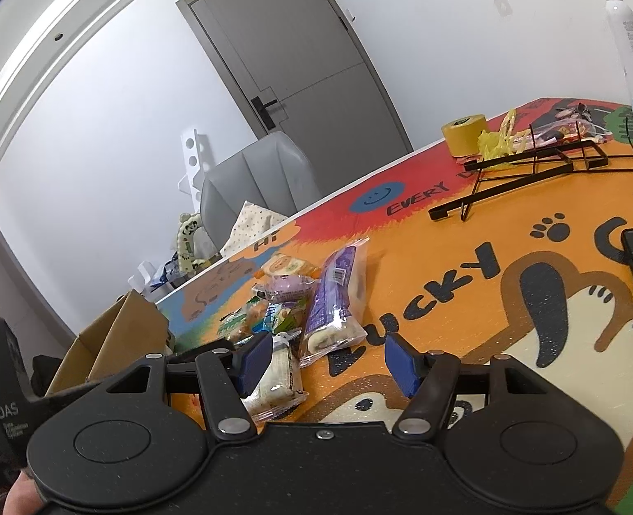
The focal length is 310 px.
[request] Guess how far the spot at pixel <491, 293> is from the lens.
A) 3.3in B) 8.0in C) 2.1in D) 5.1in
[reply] B) 8.0in
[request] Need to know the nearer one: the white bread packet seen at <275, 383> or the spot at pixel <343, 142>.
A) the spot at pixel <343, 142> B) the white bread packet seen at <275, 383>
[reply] B) the white bread packet seen at <275, 383>
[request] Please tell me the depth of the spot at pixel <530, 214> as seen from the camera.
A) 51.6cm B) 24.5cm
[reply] B) 24.5cm
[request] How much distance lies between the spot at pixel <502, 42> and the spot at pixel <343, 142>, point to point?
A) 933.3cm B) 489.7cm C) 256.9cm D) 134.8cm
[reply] D) 134.8cm
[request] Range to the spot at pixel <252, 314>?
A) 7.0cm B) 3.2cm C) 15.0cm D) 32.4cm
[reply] D) 32.4cm
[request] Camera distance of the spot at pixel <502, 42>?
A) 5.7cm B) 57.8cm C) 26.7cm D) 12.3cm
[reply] B) 57.8cm
